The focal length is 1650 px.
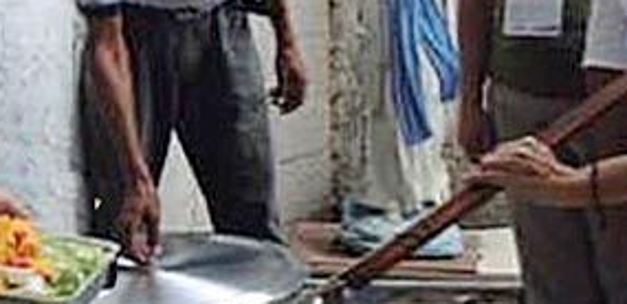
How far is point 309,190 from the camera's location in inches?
179

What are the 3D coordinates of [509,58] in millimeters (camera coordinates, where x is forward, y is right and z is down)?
(2651, 313, -150)

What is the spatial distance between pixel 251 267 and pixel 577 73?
653 millimetres

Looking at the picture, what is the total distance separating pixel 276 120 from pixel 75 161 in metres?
1.35

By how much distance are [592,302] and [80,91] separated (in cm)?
97

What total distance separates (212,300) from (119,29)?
2.51ft

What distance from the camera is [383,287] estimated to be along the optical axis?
3.36 m

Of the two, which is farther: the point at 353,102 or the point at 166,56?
the point at 353,102

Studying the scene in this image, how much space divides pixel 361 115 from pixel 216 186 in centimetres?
116

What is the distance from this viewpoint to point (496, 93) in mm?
2691

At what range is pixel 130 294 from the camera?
222cm

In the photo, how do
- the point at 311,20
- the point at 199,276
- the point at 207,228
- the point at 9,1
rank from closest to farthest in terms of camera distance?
the point at 199,276 → the point at 9,1 → the point at 207,228 → the point at 311,20

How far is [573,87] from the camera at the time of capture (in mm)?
2598

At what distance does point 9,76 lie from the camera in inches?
110

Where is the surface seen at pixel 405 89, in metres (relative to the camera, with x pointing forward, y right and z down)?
(3.71, 0.21, -0.14)

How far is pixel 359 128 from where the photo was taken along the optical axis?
4459 mm

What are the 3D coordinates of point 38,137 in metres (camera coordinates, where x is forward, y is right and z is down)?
(2.87, -0.48, -0.02)

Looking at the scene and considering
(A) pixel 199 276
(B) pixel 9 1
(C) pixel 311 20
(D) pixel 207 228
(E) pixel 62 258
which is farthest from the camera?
(C) pixel 311 20

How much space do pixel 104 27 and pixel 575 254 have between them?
2.81 ft

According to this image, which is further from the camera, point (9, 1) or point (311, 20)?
point (311, 20)

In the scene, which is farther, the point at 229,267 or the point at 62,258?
the point at 229,267

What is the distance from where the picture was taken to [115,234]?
274cm

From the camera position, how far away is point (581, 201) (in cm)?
189
